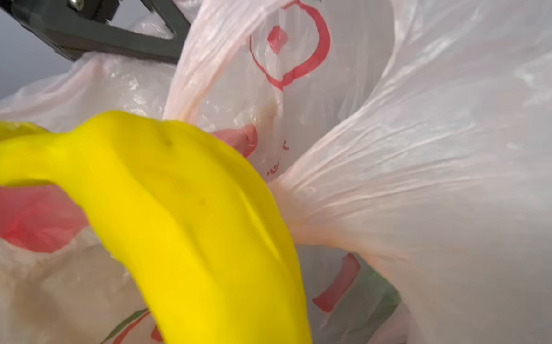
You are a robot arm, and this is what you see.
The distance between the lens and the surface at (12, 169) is 7.2cm.
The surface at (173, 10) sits 16.9cm from the camera.
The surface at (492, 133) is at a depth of 9.4cm.
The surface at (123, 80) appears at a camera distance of 15.9cm.
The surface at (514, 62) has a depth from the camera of 9.5cm.
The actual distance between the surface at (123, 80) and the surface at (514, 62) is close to 15.9cm.
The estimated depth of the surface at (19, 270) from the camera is 12.2cm.
